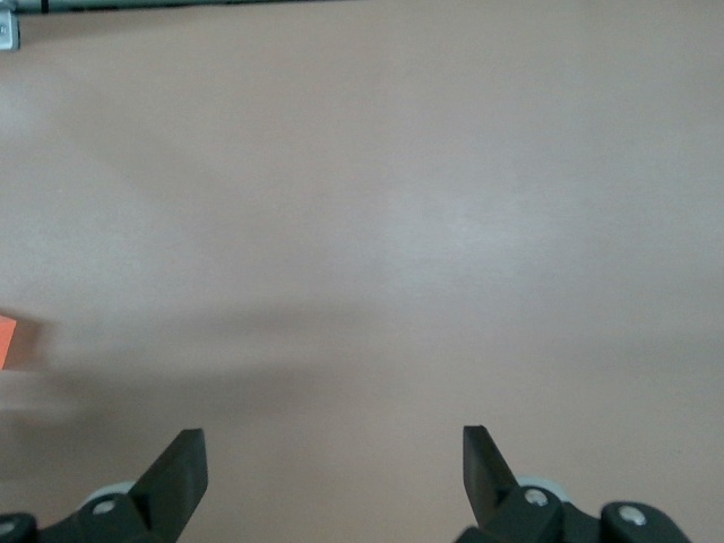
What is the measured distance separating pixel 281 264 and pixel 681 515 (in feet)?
1.77

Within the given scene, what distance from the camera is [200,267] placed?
496mm

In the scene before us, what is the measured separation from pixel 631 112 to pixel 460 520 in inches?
19.84

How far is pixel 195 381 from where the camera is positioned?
49.8 cm

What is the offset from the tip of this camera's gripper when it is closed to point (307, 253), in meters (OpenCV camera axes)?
(-0.054, -0.082, 0.331)

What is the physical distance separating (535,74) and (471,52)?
0.252 ft

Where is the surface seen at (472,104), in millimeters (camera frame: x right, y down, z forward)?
(121, -190, 491)

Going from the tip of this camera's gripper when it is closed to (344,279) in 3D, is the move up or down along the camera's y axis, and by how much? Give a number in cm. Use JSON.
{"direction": "up", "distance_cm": 5.2}

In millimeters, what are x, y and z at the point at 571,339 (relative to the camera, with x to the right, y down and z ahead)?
(235, 76, 495)

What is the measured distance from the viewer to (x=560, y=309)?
49.4cm

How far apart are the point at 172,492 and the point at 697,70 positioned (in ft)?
2.08

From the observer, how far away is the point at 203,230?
495 millimetres

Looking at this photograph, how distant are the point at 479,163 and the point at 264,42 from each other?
0.28 m

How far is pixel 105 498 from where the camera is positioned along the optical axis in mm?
106

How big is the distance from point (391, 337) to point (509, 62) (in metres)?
0.34

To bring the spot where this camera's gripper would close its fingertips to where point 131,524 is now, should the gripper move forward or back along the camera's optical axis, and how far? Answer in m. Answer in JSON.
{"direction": "back", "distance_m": 0.068}

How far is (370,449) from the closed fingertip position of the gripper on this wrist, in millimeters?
364

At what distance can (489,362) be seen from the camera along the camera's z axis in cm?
49.6

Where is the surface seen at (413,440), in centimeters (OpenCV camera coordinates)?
(5.5, 19.1, 49.8)

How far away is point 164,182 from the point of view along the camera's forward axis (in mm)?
495

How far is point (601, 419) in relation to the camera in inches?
19.53

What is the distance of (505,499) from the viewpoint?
11.0 centimetres
